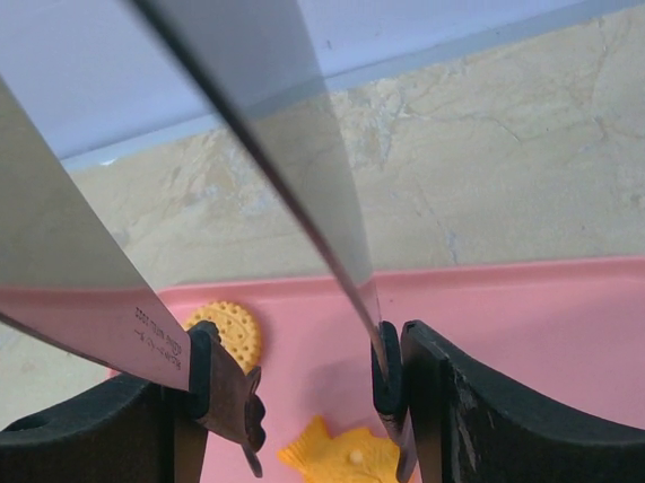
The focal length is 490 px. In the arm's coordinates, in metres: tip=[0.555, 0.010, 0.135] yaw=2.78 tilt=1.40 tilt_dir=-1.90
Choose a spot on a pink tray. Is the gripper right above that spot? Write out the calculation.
Pink tray: at (607, 332)
Going straight down, the gripper lands at: (360, 411)
Error right in the picture: about 0.120 m
Error up in the picture: about 0.029 m
Picture right, in the arm's axes = (cos(yaw), sin(yaw)) = (cos(2.78), sin(2.78)) = (-0.935, 0.354)
Picture up, in the arm's axes = (-sin(yaw), cos(yaw)) = (-0.354, -0.935)
Move = error right * picture right + error up * picture up = 0.120 * (-0.935, 0.354) + 0.029 * (-0.354, -0.935) = (-0.122, 0.015) m
New position = tip + move = (0.555, 0.010) + (-0.122, 0.015) = (0.433, 0.025) m
Distance to move = sqrt((-0.122)^2 + 0.015^2) = 0.123 m
Lined up (within 0.02 m)? 0.123 >= 0.02, so no
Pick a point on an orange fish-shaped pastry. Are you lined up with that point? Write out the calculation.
Orange fish-shaped pastry: at (343, 463)
Going straight down, the gripper lands at: (360, 411)
Error right in the picture: about -0.008 m
Error up in the picture: about -0.025 m
Picture right, in the arm's axes = (cos(yaw), sin(yaw)) = (cos(2.78), sin(2.78)) = (-0.935, 0.354)
Picture up, in the arm's axes = (-sin(yaw), cos(yaw)) = (-0.354, -0.935)
Move = error right * picture right + error up * picture up = -0.008 * (-0.935, 0.354) + (-0.025) * (-0.354, -0.935) = (0.016, 0.021) m
New position = tip + move = (0.555, 0.010) + (0.016, 0.021) = (0.571, 0.031) m
Distance to move = sqrt(0.016^2 + 0.021^2) = 0.026 m
Lined up (within 0.02 m)? 0.026 >= 0.02, so no
